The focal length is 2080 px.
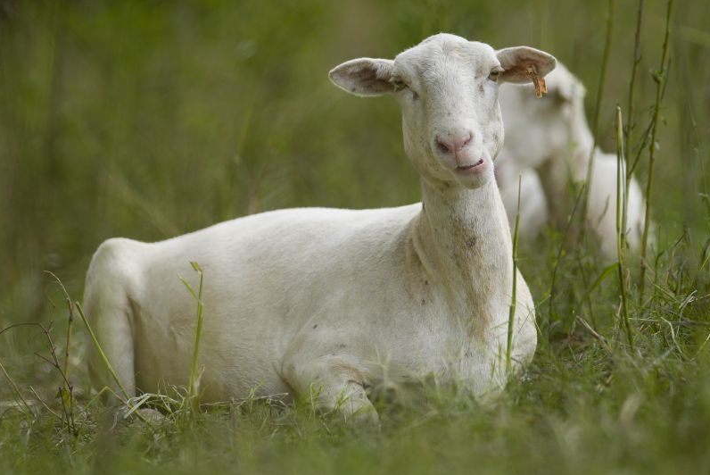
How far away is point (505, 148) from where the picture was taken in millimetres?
13992

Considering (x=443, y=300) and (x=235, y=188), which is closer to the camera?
(x=443, y=300)

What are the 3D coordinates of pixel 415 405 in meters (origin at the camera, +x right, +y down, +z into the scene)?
(0.22, 0.61, 7.51)

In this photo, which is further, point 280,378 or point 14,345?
point 14,345

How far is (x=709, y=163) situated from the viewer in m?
12.0

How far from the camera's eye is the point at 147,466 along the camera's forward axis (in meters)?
6.91

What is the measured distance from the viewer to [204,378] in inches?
363

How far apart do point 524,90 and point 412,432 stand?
25.7ft

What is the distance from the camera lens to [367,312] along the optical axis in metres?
8.26

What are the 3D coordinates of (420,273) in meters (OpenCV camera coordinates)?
(0.26, 0.14, 8.21)

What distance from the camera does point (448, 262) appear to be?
7.98m

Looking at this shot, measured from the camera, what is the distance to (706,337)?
770cm

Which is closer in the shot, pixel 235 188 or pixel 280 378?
pixel 280 378

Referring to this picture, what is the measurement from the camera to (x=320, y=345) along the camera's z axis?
8.32 metres

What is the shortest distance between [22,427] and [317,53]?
12.7 metres

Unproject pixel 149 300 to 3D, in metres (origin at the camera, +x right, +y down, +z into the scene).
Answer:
(-0.97, 0.30, 9.83)

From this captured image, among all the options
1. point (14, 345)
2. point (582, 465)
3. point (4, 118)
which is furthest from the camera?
point (4, 118)

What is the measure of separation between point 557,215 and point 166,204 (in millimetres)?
2805

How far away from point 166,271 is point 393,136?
28.2ft

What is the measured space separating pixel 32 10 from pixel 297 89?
3.60 metres

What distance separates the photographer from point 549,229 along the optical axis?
1209 cm

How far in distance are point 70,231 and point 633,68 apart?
33.7ft

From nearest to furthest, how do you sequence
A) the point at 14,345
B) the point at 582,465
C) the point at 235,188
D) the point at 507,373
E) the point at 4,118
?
the point at 582,465 < the point at 507,373 < the point at 14,345 < the point at 235,188 < the point at 4,118
